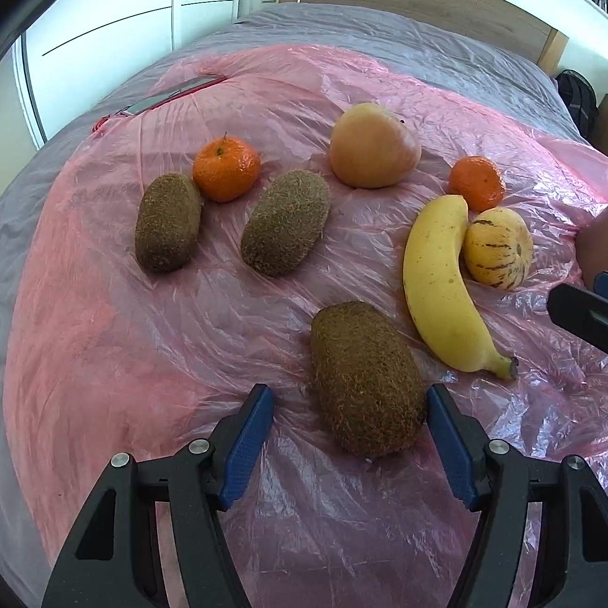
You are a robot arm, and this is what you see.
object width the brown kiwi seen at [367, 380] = 4 cm
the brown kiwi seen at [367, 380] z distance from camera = 10 cm
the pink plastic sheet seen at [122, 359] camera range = 10 cm
